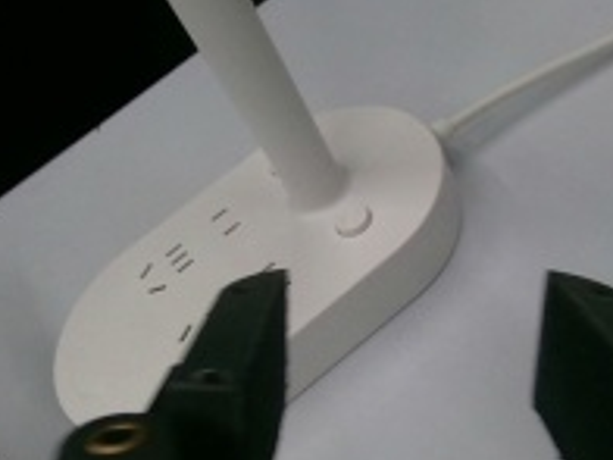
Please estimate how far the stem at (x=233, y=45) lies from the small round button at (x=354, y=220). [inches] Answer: A straight line from the stem at (x=233, y=45) to the small round button at (x=354, y=220) would be 3.1 inches long.
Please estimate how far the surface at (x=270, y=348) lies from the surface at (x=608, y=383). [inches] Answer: A straight line from the surface at (x=270, y=348) to the surface at (x=608, y=383) would be 1.7 inches long.
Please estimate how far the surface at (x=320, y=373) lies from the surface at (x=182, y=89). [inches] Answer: A straight line from the surface at (x=320, y=373) to the surface at (x=182, y=89) would be 9.9 inches long.
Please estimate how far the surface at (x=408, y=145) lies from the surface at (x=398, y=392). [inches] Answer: A straight line from the surface at (x=408, y=145) to the surface at (x=398, y=392) would be 3.9 inches long.
